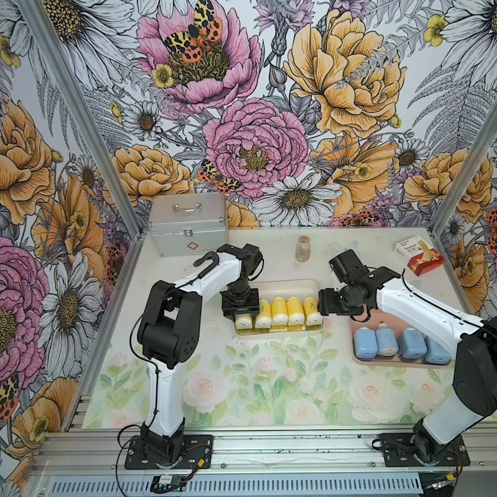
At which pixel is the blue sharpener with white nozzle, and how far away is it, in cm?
(387, 342), 84.6 cm
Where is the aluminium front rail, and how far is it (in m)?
(55, 453), 0.776 m
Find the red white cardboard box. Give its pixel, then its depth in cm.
(422, 259), 109.3 cm
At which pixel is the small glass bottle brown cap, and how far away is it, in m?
(302, 253), 1.118 m
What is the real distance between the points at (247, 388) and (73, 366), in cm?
49.5
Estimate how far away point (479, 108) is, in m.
0.918
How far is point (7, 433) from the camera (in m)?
0.669
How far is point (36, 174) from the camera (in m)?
0.752
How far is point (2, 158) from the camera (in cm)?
65.4
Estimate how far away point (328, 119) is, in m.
0.947
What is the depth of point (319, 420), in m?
0.806
